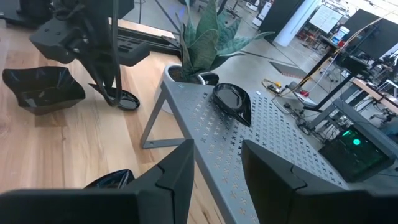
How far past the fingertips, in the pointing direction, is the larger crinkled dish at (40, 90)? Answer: 8.6 in
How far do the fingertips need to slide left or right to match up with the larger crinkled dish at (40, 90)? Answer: 10.6 in to the left
